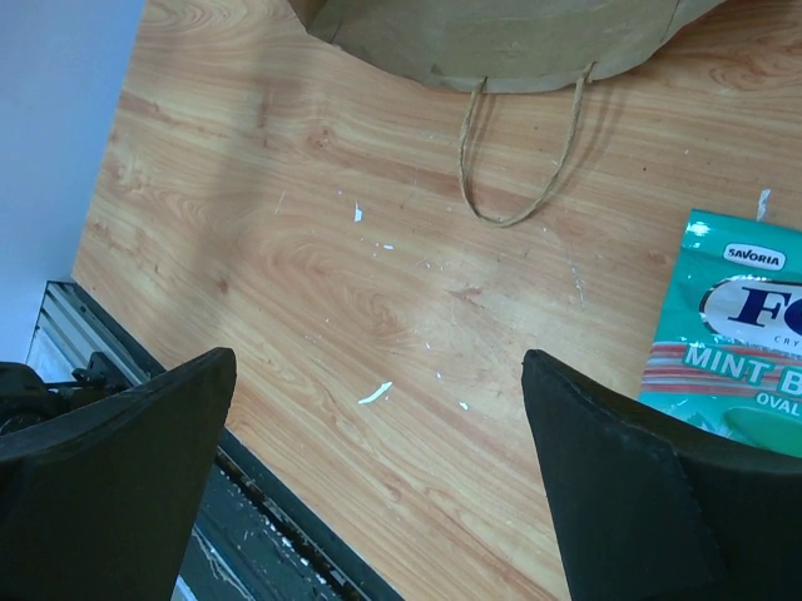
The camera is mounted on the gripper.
Straight-line range from the fingertips to the green packet at (722, 372): 16 cm.
